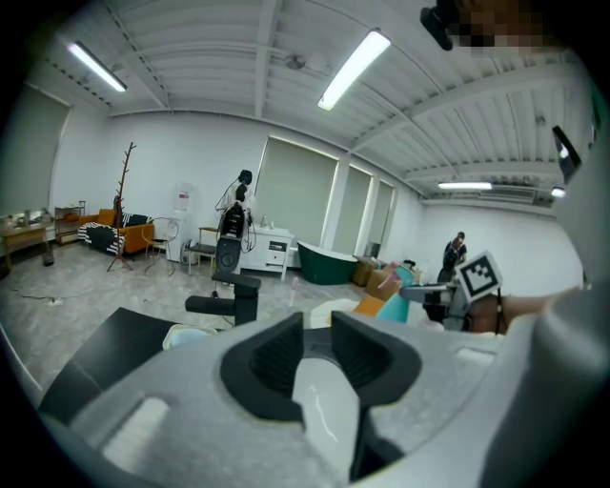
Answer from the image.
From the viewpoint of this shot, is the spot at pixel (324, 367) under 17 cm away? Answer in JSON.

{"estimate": false}

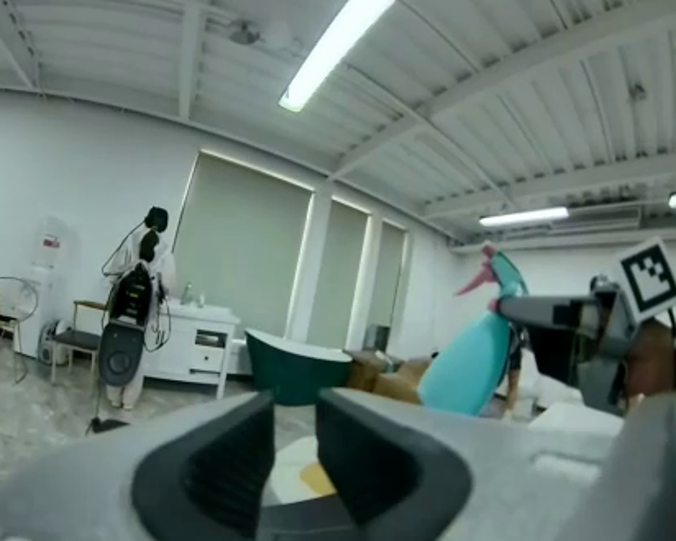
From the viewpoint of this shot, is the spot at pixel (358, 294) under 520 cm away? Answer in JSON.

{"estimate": true}

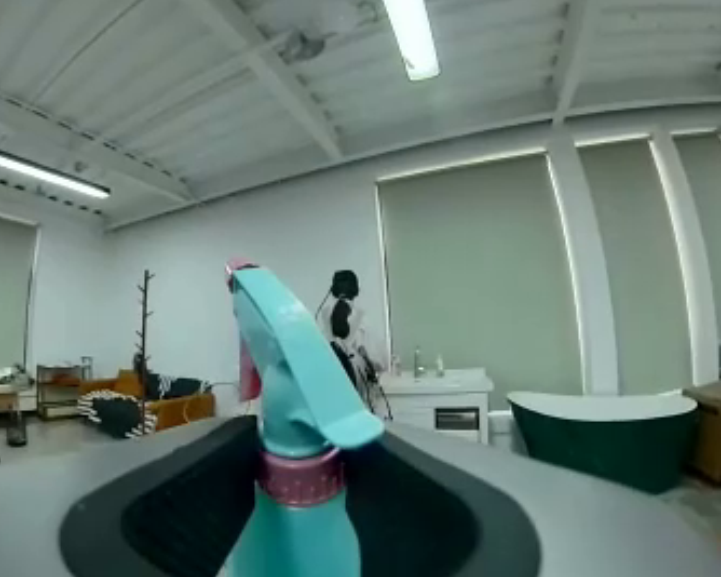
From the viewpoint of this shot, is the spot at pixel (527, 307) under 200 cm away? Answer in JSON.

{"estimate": false}

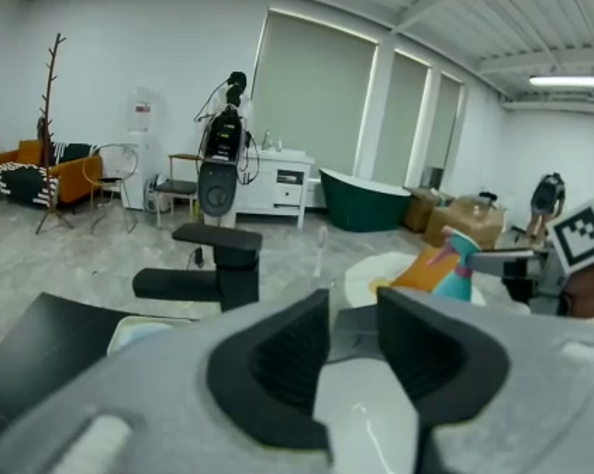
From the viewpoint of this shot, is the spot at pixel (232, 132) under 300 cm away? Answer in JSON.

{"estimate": true}

